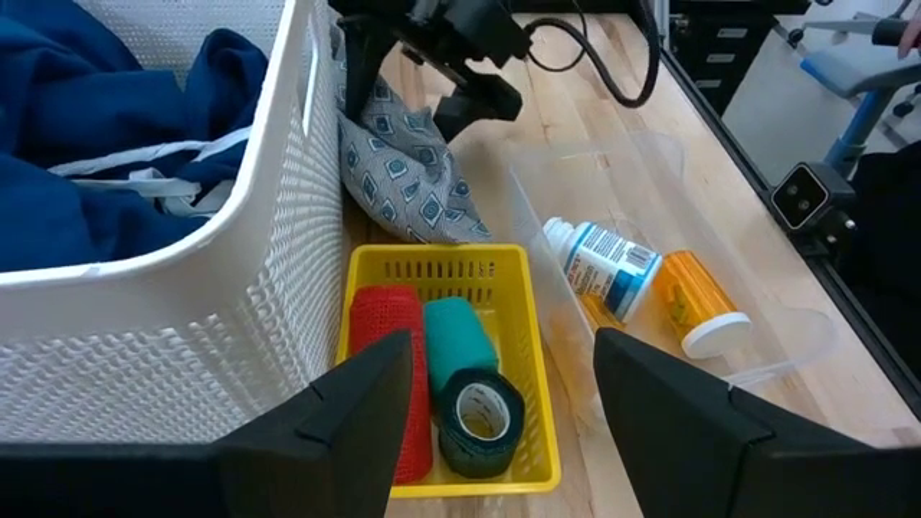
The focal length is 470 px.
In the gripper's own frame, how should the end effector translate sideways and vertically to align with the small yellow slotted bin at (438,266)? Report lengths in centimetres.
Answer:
Move 2.9 cm to the left and 5.5 cm down.
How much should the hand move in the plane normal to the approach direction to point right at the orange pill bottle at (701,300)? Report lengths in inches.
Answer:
To line the gripper up with the orange pill bottle at (701,300) in its own frame, it should move 6.1 in to the right and 3.1 in down.
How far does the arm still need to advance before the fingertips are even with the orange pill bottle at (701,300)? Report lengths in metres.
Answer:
About 0.200 m.
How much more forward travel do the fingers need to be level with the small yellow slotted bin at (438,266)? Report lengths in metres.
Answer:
About 0.204 m, forward only.
